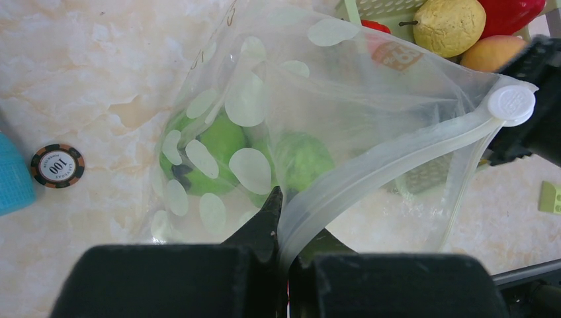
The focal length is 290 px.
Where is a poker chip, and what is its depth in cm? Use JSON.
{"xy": [57, 161], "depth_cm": 25.3}
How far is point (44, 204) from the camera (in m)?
0.252
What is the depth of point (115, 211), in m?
0.269
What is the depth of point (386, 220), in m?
0.359
